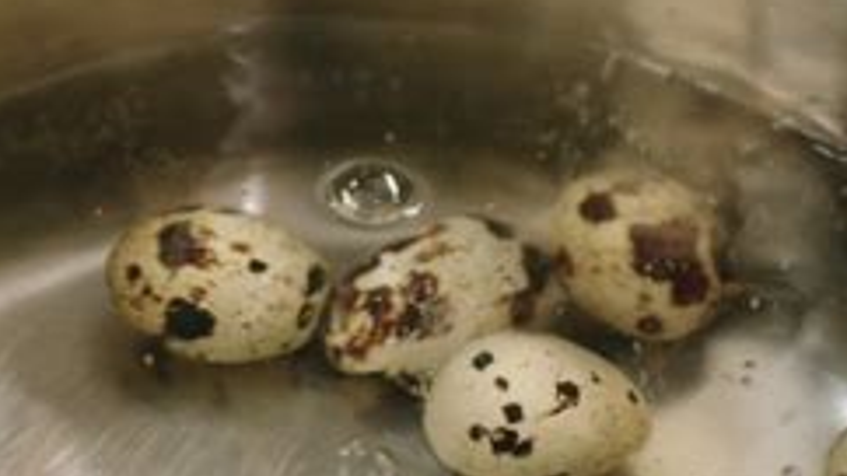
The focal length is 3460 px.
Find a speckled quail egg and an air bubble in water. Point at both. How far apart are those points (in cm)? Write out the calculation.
Speckled quail egg: pixel (533, 411), depth ≈ 49.2 cm
Air bubble in water: pixel (372, 194), depth ≈ 55.7 cm
Offset in the image plane ≈ 4.1 cm
Depth offset = 55.7 − 49.2 = 6.5 cm
Distance = √(offset in the image plane² + depth offset²) = √(4.1² + 6.5²) = 7.7 cm
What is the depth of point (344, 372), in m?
0.523
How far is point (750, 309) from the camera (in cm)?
53.6
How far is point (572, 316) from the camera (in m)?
0.525
